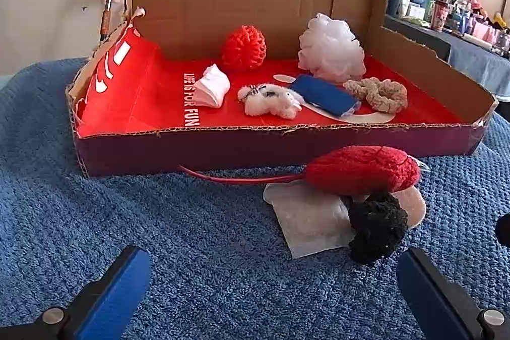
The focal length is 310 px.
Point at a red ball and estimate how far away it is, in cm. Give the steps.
Position in the image: (244, 47)
Edges: (223, 45), (266, 53)
Span in the image = √((266 − 223)² + (53 − 45)²) = 44 px
Physical span ≈ 5.2 cm
Depth = focal length × physical span / span in the image = 310 × 5.2 / 44 = 36.6 cm
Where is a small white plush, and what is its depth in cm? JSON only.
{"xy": [271, 99], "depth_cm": 28.0}
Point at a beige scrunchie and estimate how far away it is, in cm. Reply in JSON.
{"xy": [377, 92], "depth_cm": 33.1}
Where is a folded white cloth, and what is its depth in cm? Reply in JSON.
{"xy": [212, 86], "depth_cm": 28.5}
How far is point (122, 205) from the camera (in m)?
0.176
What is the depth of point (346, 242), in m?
0.176
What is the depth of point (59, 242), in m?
0.144
